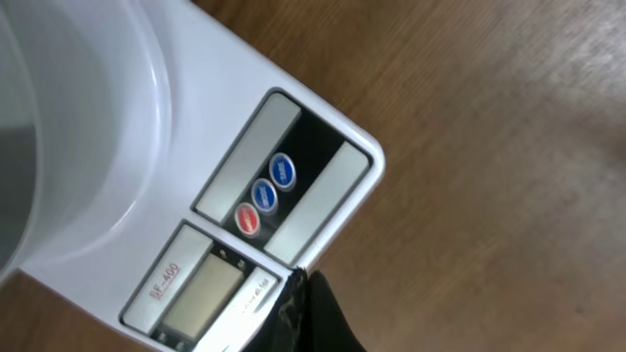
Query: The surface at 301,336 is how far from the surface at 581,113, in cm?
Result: approx 16.4cm
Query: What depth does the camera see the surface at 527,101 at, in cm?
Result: 14.9cm from the camera.
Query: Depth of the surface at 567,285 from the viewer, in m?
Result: Looks like 0.166m.
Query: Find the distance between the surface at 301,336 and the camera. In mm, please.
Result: Approximately 72mm.
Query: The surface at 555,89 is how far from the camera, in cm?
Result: Depth: 14.7cm.
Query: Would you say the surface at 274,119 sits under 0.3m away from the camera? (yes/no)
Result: yes
